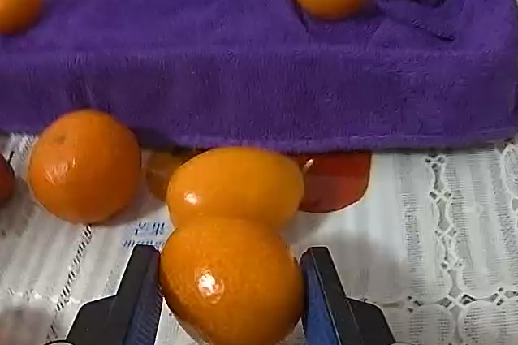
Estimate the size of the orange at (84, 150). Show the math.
Physical size ≈ 3.9 cm
Edge pixels: (84, 109), (84, 222)
Size in pixels = 222 - 109 = 113 px
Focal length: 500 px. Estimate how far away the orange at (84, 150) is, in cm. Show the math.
Distance from the camera = focal length * physical size / size in pixels = 500 * 3.9 / 113 = 17.3 cm
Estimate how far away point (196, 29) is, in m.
0.245
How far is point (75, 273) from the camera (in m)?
0.162
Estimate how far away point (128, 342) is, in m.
0.082
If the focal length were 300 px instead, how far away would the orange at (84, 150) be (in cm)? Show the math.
Distance from the camera = focal length * physical size / size in pixels = 300 * 3.9 / 113 = 10.4 cm
